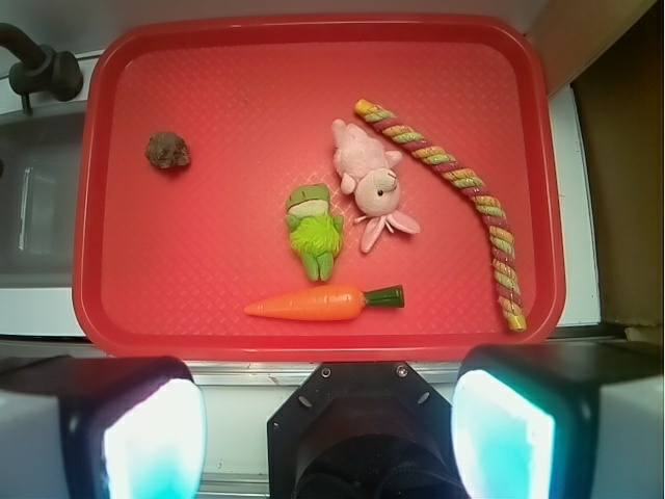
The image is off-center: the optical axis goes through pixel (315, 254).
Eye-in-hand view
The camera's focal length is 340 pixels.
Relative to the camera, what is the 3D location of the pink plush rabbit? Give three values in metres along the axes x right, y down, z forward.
(0.041, -0.057, 0.270)
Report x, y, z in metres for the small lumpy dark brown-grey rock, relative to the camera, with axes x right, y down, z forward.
(-0.123, -0.087, 0.279)
